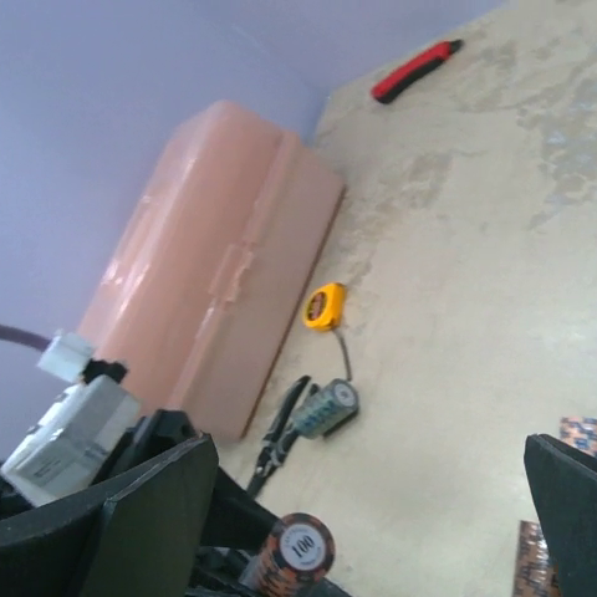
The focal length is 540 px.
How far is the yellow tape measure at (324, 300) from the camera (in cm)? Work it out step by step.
Physical size ≈ 5.9 cm
Endpoints: (319, 329), (328, 284)
Apparent size = sqrt((328 - 319)^2 + (329 - 284)^2) = 46 px
Distance from the camera = focal length * physical size / apparent size = 540 * 5.9 / 46 = 69.3 cm
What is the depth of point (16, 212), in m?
0.725
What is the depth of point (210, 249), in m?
0.667
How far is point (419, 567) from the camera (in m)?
0.443
